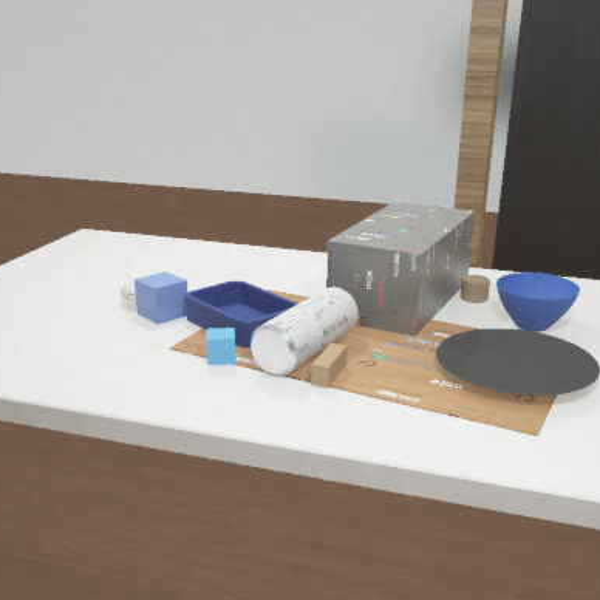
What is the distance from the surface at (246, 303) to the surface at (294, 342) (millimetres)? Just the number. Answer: 205
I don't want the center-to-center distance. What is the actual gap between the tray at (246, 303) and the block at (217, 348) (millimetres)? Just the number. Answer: 15
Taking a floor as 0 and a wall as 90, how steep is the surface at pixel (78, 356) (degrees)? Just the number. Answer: 0
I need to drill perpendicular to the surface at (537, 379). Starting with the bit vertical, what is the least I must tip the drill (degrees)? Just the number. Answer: 0
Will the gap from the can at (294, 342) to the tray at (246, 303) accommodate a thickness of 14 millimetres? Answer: No
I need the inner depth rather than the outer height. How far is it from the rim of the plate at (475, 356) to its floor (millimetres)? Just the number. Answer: 11
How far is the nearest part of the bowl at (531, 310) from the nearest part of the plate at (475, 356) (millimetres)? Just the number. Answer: 18
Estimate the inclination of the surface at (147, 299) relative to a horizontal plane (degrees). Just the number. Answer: 90
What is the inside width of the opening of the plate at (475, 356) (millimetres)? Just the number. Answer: 152
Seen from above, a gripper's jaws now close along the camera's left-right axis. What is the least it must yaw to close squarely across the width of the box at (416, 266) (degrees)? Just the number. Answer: 27
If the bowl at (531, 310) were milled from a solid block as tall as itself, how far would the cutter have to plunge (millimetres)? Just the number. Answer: 40
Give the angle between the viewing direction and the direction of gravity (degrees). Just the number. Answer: 70
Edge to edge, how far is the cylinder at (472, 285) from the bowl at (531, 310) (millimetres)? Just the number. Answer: 48
